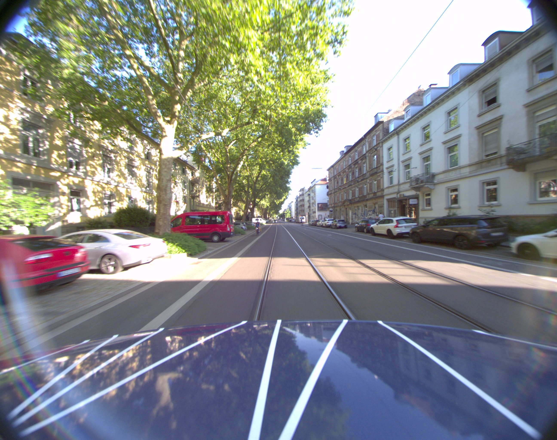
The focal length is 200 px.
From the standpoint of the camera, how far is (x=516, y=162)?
463 inches

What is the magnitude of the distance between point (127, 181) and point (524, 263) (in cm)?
3079

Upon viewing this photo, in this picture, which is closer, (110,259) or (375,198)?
(110,259)

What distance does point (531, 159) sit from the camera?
11080 millimetres

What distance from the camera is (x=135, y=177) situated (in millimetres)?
23216

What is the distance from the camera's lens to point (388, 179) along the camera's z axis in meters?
26.6

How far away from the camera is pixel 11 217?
9458 millimetres

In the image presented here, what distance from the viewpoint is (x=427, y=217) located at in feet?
66.1

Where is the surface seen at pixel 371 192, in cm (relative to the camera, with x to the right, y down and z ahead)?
(1463, -477, 3106)

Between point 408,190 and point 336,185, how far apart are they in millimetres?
27614

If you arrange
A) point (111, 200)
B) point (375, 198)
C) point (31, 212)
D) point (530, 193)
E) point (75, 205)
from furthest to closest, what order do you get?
point (375, 198) → point (111, 200) → point (75, 205) → point (530, 193) → point (31, 212)

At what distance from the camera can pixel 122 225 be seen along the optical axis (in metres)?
17.6

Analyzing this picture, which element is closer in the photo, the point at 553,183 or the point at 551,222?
the point at 551,222

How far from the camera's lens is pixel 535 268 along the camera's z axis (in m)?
6.64

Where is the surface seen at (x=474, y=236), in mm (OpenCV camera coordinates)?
(9083, 651, 9123)

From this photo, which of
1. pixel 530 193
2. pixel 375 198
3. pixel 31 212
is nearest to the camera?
pixel 31 212

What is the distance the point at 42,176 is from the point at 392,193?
3332 cm

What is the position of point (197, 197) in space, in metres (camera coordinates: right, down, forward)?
(-17.47, -5.24, 41.61)

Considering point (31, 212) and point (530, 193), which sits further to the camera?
point (530, 193)

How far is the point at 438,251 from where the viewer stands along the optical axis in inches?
391

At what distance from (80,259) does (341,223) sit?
28.6 metres

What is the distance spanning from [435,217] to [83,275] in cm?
2485

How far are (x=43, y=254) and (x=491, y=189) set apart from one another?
81.6 feet
